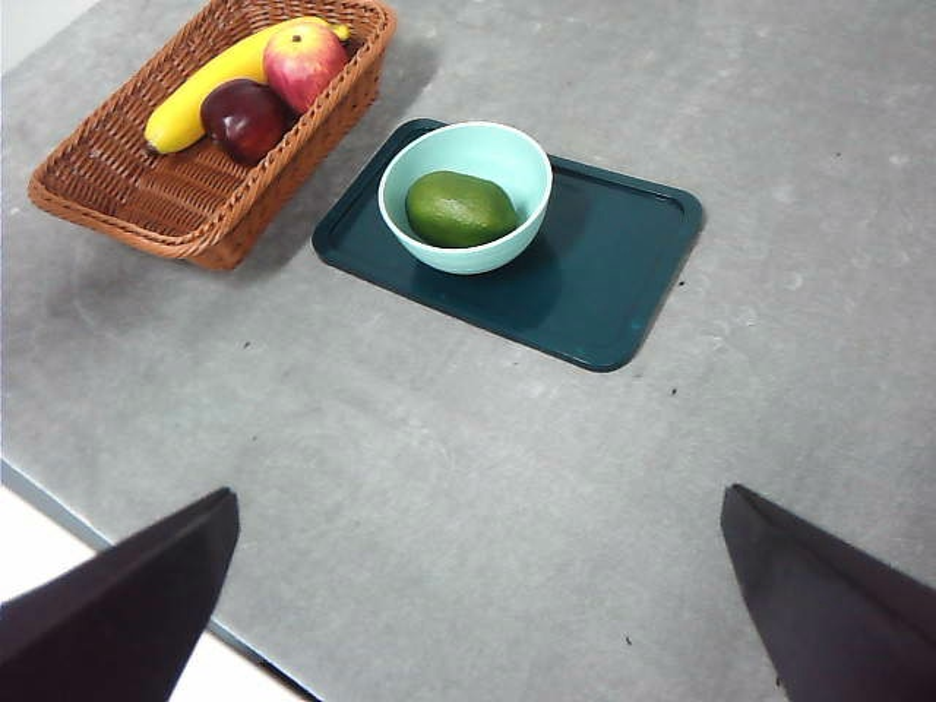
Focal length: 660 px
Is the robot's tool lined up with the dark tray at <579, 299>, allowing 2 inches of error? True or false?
False
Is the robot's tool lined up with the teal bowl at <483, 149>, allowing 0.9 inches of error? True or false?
False
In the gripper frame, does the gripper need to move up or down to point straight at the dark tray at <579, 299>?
Down
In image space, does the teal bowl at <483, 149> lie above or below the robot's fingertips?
Above
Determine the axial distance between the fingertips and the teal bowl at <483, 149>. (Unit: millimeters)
401 millimeters
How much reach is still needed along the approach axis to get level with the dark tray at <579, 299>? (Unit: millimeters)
333 millimeters
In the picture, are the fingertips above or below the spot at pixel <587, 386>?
Below
